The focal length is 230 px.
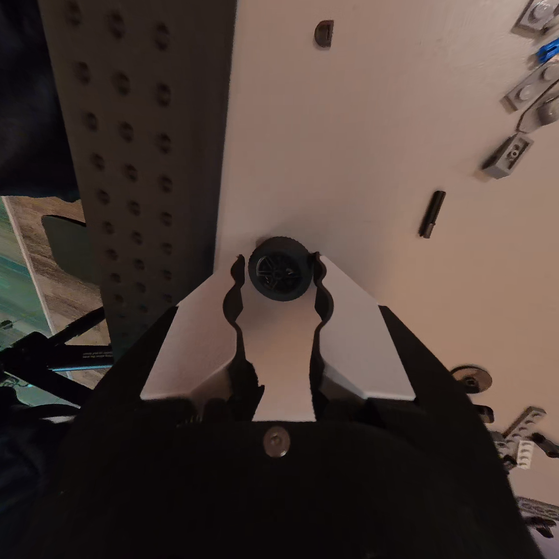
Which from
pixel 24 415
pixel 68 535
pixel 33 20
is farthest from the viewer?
pixel 24 415

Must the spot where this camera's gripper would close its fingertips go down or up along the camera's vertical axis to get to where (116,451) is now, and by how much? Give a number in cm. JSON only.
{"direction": "down", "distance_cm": 5.2}

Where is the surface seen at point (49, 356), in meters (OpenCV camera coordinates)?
(-0.257, 0.086, 0.262)

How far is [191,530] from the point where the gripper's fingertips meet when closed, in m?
0.13

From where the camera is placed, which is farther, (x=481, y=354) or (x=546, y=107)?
(x=481, y=354)

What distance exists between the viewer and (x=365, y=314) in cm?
8.9

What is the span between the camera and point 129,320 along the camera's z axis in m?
0.21

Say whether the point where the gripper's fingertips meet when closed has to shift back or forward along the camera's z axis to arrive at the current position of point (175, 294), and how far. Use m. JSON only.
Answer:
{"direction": "forward", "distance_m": 0.027}

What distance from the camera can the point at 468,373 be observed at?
15.8 centimetres

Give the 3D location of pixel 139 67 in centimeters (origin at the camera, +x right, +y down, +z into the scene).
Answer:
(-6.9, -10.4, 11.5)

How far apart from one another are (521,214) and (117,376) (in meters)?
0.18

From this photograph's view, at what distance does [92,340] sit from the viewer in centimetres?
166.3

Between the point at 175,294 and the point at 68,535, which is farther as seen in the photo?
the point at 175,294

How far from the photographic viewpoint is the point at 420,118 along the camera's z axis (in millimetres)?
109

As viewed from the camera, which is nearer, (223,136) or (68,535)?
(68,535)

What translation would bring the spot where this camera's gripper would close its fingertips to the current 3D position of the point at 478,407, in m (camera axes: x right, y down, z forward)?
(0.132, 0.100, 0.004)

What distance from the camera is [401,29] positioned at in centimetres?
9.8

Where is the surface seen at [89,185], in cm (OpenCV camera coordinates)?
(-12.5, -6.2, 15.5)

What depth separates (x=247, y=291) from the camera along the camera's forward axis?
0.18m

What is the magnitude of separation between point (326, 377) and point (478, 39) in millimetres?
143

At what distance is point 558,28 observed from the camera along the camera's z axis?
0.09 meters

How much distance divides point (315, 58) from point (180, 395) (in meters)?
0.15

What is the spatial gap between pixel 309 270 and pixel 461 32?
0.12 meters

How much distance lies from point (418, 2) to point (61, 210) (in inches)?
63.30

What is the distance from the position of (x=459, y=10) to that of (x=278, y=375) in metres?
0.24

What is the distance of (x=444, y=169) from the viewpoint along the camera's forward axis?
0.378ft

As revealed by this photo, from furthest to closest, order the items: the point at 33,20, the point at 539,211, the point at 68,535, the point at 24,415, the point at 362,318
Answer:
the point at 24,415, the point at 33,20, the point at 539,211, the point at 362,318, the point at 68,535
